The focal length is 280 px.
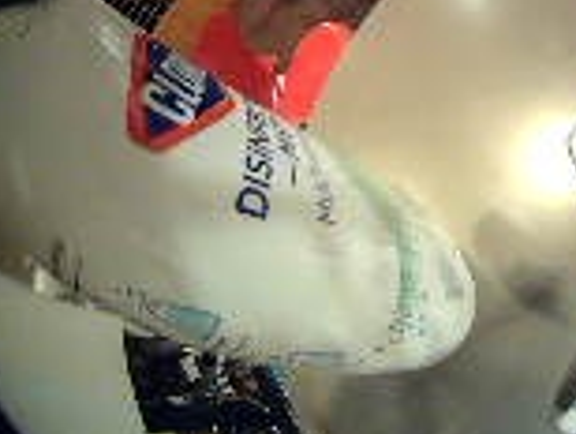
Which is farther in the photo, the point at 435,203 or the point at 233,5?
the point at 233,5

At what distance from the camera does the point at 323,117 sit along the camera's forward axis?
1.046 feet

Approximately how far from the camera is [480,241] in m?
0.165

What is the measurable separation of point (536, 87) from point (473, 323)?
180mm

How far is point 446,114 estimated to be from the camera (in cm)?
19.4

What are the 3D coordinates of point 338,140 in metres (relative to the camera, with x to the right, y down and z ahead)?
(0.050, -0.079, 0.290)

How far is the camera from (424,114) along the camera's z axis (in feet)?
0.696

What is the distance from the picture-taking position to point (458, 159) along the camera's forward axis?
7.21 inches

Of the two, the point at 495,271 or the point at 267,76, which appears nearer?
the point at 495,271

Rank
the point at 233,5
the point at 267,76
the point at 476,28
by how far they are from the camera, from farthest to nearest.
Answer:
the point at 233,5 → the point at 267,76 → the point at 476,28

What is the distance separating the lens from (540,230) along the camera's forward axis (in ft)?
0.435

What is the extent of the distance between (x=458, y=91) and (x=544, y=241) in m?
0.141

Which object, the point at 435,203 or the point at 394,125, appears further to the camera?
the point at 394,125

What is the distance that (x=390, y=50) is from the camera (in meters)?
0.256

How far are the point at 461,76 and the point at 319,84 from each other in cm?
80.0

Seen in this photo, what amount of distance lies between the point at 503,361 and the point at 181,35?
13.562ft

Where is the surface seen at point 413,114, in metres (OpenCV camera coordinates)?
(0.107, -0.089, 0.221)

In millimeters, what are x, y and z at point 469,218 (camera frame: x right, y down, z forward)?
(122, 8, 172)

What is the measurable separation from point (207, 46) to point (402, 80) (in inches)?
39.93

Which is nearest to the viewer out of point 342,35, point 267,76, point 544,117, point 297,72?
point 544,117

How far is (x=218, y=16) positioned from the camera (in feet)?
3.580

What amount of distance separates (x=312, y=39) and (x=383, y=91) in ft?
3.130

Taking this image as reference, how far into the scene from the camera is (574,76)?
108 millimetres
